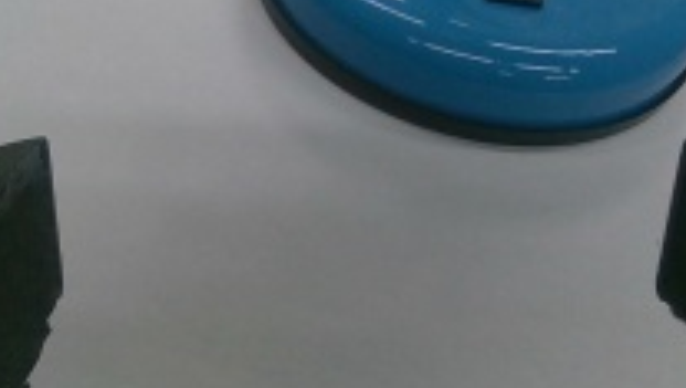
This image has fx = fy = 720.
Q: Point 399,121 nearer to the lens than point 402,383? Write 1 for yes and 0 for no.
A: 0
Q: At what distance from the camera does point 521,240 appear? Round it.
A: 18 centimetres
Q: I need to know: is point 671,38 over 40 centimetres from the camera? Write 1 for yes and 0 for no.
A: 0
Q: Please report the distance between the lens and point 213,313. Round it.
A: 15 centimetres
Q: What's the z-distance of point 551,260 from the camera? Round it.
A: 18 centimetres
